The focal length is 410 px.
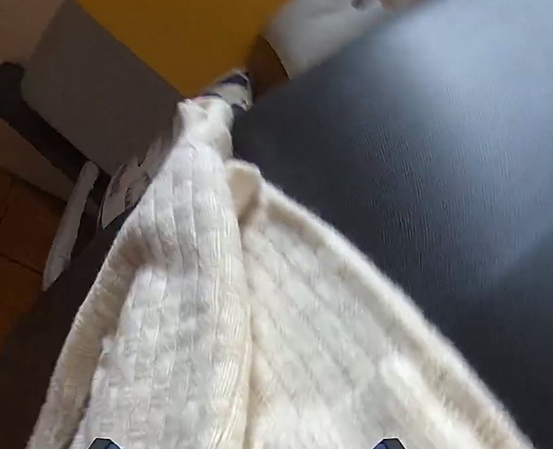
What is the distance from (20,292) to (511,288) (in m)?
1.484

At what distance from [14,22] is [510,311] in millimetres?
1465

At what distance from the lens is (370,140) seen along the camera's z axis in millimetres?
312

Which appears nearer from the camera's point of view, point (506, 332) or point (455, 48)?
point (506, 332)

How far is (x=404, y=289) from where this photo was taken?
221mm

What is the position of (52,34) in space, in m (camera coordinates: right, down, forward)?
(-0.583, -0.567, 0.929)

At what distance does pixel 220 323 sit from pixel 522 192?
0.617 feet

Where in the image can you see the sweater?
(254,398)

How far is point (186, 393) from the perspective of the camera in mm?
208

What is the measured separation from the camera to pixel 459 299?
7.68 inches

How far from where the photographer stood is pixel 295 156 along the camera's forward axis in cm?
36.9

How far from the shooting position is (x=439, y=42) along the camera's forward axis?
32.1 centimetres

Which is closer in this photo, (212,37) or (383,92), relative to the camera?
(383,92)

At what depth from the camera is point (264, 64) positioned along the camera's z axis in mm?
910

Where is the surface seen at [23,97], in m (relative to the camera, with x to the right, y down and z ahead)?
(-0.765, -0.452, 1.079)

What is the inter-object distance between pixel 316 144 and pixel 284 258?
133mm

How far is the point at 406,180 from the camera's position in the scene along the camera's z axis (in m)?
0.264

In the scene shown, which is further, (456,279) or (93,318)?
(93,318)
